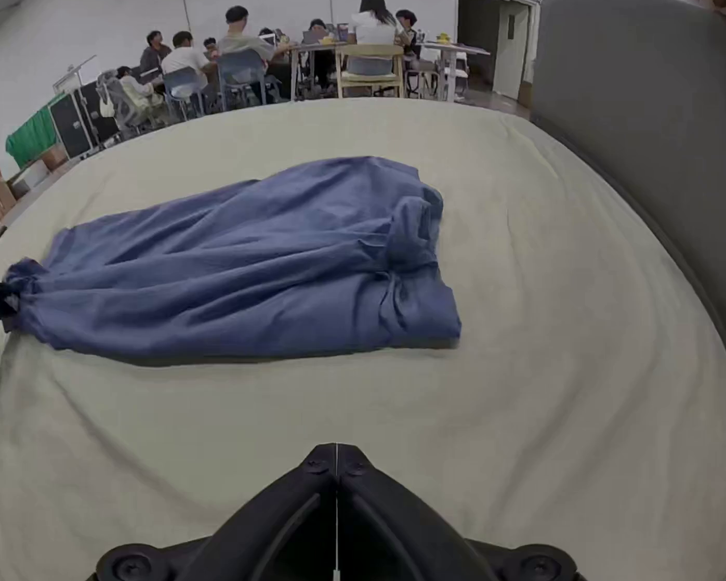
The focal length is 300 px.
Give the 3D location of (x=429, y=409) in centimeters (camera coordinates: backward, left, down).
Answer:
(-18.8, -4.7, 8.0)

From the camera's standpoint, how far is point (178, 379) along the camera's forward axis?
19.4cm

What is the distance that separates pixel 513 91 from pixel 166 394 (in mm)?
6915

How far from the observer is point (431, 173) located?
432 millimetres

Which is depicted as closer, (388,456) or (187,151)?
(388,456)

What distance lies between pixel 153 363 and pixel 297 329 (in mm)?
131

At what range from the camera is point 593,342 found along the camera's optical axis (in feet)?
0.750

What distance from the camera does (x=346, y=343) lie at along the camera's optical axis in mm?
218

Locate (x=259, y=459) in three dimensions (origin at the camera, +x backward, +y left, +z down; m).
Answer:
(-0.159, 0.065, 0.107)

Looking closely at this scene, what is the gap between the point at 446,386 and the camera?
7.86 inches

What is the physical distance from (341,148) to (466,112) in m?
0.543

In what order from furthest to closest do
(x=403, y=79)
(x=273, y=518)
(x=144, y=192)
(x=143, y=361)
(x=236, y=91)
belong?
(x=236, y=91), (x=403, y=79), (x=144, y=192), (x=143, y=361), (x=273, y=518)

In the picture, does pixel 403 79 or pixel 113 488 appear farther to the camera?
pixel 403 79

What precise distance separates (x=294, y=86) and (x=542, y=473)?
3562mm

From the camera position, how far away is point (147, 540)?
0.110 metres

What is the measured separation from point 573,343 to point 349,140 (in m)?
0.505

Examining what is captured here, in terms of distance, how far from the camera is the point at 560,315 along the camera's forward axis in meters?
0.249

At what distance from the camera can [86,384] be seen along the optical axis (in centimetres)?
18.0

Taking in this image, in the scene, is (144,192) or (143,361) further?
(144,192)

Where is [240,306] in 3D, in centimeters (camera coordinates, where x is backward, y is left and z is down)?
(-23.2, 10.2, 1.2)

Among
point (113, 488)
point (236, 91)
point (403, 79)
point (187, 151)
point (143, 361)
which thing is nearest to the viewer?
point (113, 488)

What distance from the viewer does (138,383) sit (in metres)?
0.188

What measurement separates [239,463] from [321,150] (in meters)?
0.502
